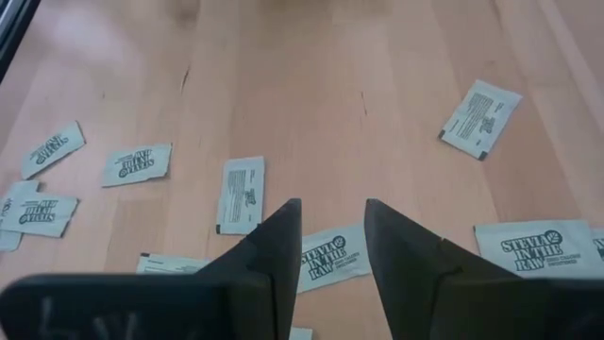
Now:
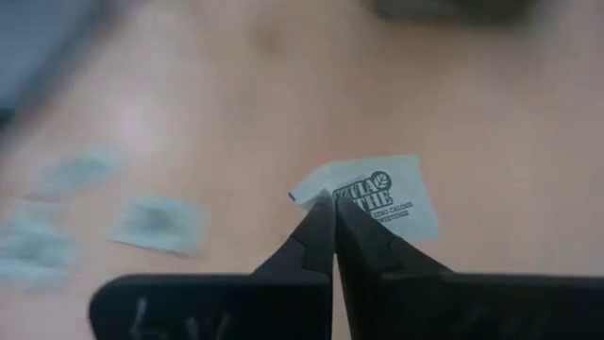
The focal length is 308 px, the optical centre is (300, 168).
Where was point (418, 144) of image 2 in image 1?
[311, 60]
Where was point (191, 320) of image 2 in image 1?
on the gripper
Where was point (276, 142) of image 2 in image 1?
[209, 84]
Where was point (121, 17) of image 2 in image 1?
[31, 15]
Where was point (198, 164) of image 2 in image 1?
[152, 116]
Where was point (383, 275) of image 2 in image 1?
on the gripper
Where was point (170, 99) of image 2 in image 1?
[110, 75]
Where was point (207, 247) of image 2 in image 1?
[177, 168]
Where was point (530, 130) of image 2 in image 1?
[382, 33]
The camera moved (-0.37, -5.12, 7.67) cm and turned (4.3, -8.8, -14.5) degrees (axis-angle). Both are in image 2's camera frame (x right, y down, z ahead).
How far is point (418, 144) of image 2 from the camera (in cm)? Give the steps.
Match in image 1: (311, 60)
Lens distortion: small
Without the rotation = (311, 60) rotated by (-4.3, 8.8, 14.5) degrees = (382, 95)
Parallax in y = 95 - 144 = -49 px
Pixels from centre = 95 - 168 = -73 px
Depth = (focal length * move down - pixels from centre * move ahead) / parallax = (308 * (-5.12) - (-73) * 7.67) / (-49) = (-1576.96 - (-559.91)) / (-49) = -1017.05 / (-49) = 20.8 cm
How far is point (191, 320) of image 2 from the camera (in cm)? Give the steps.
Match in image 1: it moves with the camera, so can't triangulate
Depth by eye ≈ 3.4 cm
